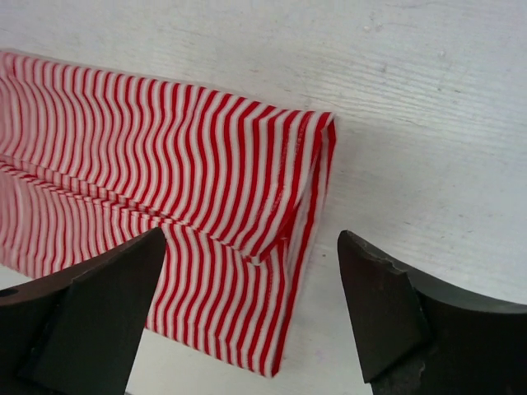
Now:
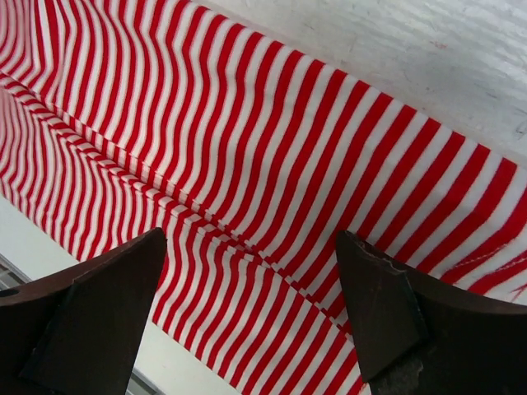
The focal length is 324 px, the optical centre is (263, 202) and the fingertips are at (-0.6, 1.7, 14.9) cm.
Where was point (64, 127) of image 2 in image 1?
[30, 176]
